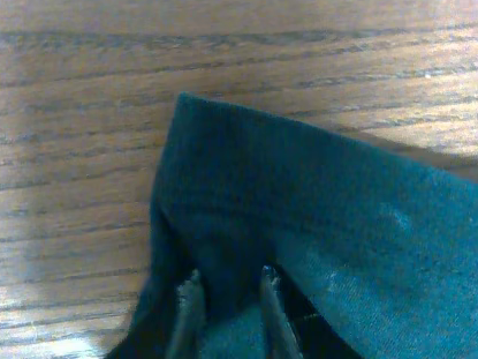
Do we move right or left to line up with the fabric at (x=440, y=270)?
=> Right, no doubt.
